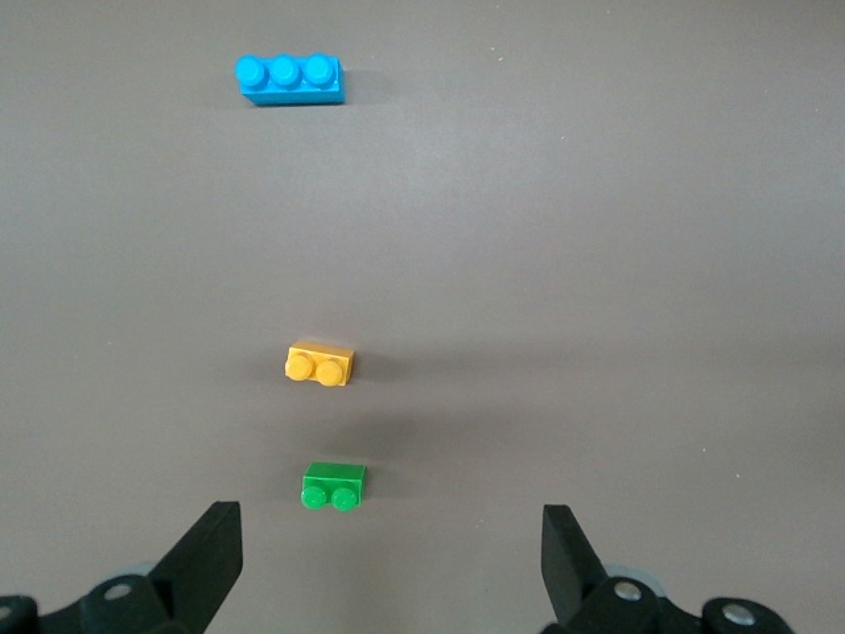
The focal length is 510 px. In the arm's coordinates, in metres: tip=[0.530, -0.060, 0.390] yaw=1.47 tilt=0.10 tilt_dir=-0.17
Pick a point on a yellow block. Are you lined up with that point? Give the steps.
Yellow block: at (324, 363)
Where the gripper would land: (419, 312)
Gap right in the image ~ -0.095 m
Gap up in the image ~ -0.042 m
Image right, in the arm's axes = (cos(yaw), sin(yaw)) = (cos(1.47), sin(1.47)) = (0.101, 0.995)
Image up, in the arm's axes = (-sin(yaw), cos(yaw)) = (-0.995, 0.101)
Move = gap right * image right + gap up * image up = -0.095 * (0.101, 0.995) + (-0.042) * (-0.995, 0.101) = (0.032, -0.099) m
New position = tip + move = (0.530, -0.060) + (0.032, -0.099) = (0.562, -0.159) m
Length of the move = sqrt(0.032**2 + (-0.099)**2) = 0.104 m
Lined up (within 0.02 m)? 0.104 >= 0.02, so no
